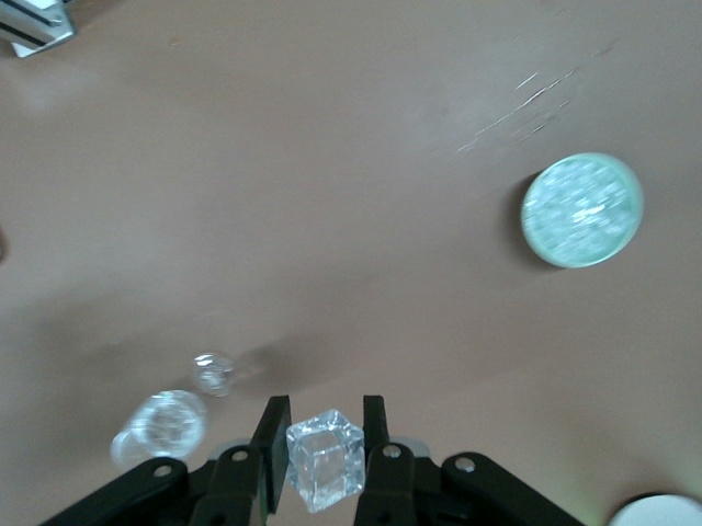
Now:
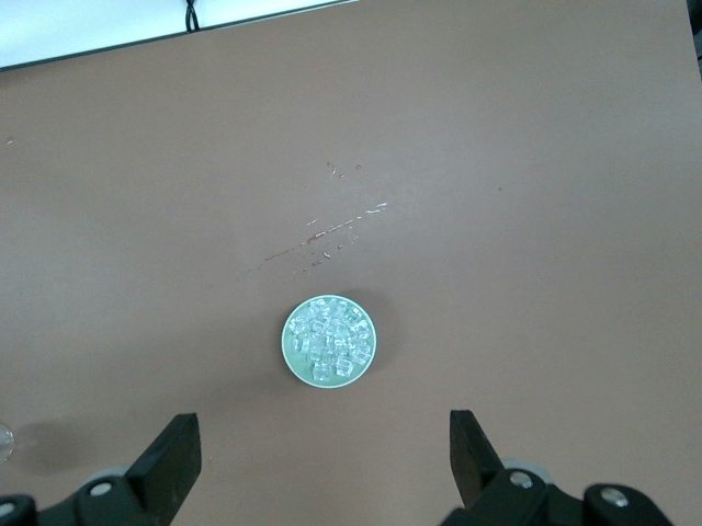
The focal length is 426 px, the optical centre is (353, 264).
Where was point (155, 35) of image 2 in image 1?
out of view
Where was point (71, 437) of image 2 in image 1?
[294, 362]
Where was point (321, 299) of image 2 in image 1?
[561, 165]
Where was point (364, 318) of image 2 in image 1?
[617, 179]
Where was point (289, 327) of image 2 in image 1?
[526, 205]
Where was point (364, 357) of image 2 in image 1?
[622, 225]
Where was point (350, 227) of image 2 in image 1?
[577, 76]
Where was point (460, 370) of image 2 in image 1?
out of view
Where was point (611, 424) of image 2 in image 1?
out of view
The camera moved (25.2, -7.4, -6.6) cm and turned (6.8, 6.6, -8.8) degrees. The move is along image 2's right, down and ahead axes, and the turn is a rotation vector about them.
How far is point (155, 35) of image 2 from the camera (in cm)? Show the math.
Match in image 1: out of view, so can't triangulate
Depth ≈ 62.4 cm
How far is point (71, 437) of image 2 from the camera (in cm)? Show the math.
Match in image 1: (294, 362)
Lens distortion: small
Without the rotation = (294, 362) rotated by (-6.8, -6.6, 8.8) degrees = (221, 405)
Disparity in x = 221 - 71 = 150 px
Pixels from centre = 221 - 353 = -132 px
Depth = (focal length × move right - pixels from centre × move ahead) / disparity = (426 × 25.2 - (-132) × (-6.6)) / 150 = (10735.2 - 871.2) / 150 = 9864 / 150 = 65.8 cm
